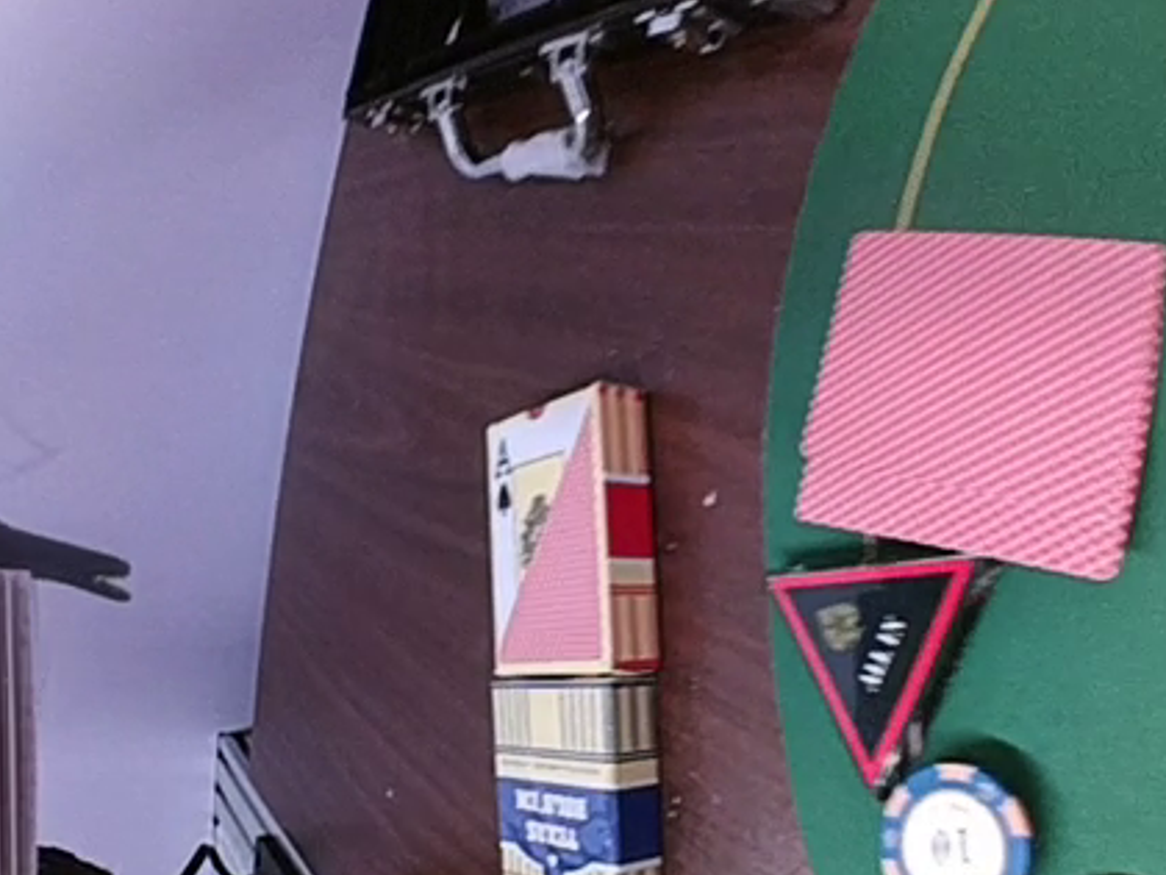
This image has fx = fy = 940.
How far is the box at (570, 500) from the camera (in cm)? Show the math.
Physical span ≈ 9.0 cm
Opposite edges: (566, 397), (578, 674)
Apparent span = √((578 - 566)² + (674 - 397)²) = 277 px
Distance = focal length × physical span / apparent span = 940 × 9.0 / 277 = 30.5 cm
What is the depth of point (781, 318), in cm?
25.6
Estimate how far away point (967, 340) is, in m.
0.20
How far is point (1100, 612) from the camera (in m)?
0.18
